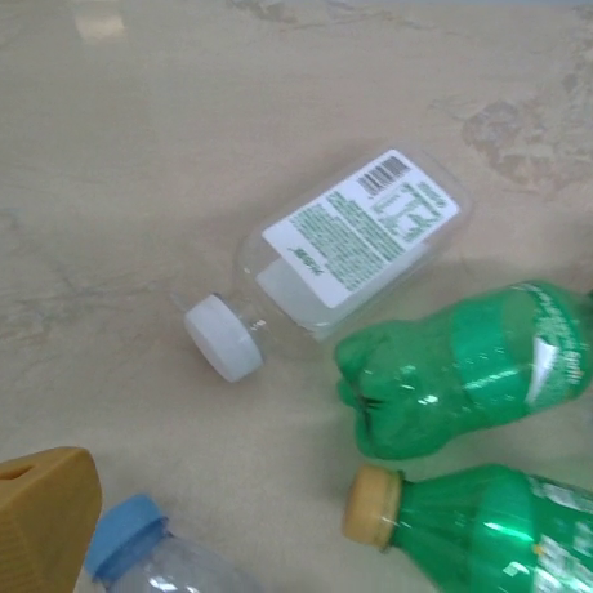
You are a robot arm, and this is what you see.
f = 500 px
**Question:** Does the blue cap at column 129, row 531 lie left or right of the jaws?
**Answer:** left

**Question:** Does the white label at column 378, row 213 lie left or right of the jaws?
**Answer:** right

**Question:** Does the green bottle at column 507, row 353 lie left or right of the jaws?
**Answer:** right

**Question:** need the TCP aimed at the blue cap at column 129, row 531, camera frame up or down?
**Answer:** down

